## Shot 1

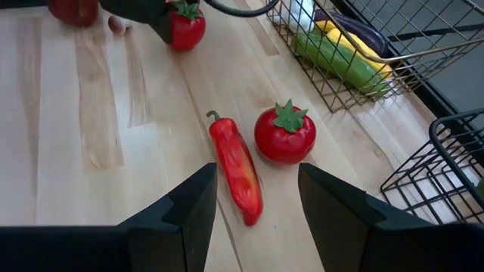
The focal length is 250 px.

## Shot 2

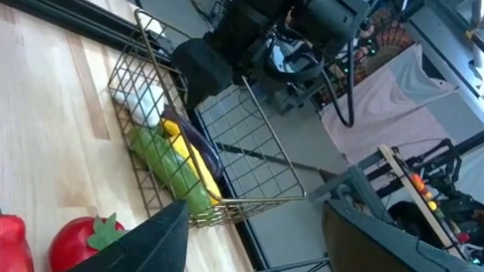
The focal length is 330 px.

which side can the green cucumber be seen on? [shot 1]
right
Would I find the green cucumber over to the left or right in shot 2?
left
